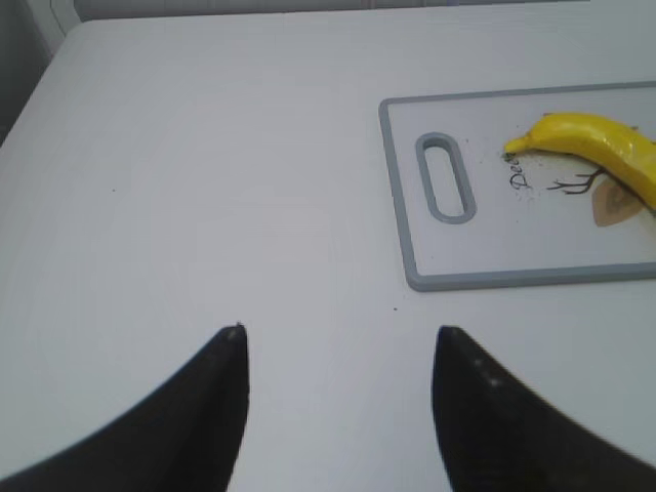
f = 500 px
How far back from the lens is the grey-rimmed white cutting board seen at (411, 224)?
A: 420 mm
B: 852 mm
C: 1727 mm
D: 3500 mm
A
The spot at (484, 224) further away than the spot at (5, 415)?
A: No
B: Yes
B
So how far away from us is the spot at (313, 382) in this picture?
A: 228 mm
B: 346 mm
B
